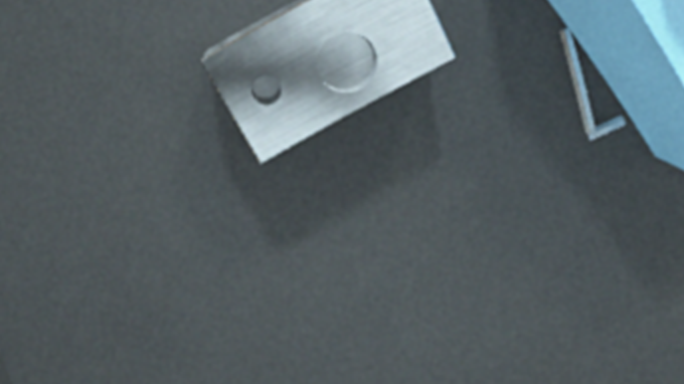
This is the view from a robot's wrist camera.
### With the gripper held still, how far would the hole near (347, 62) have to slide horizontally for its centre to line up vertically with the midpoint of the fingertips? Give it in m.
0.042

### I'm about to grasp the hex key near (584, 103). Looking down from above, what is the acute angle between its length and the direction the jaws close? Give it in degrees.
69

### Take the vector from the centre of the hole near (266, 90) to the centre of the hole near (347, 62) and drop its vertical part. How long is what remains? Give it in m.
0.028

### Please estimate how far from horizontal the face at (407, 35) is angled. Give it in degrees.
0

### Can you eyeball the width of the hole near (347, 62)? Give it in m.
0.020

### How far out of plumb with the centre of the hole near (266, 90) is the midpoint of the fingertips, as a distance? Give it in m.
0.027

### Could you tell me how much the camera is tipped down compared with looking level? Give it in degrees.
69

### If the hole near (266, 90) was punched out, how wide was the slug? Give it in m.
0.010

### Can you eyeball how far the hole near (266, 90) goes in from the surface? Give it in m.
0.014

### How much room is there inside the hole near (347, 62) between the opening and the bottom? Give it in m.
0.007

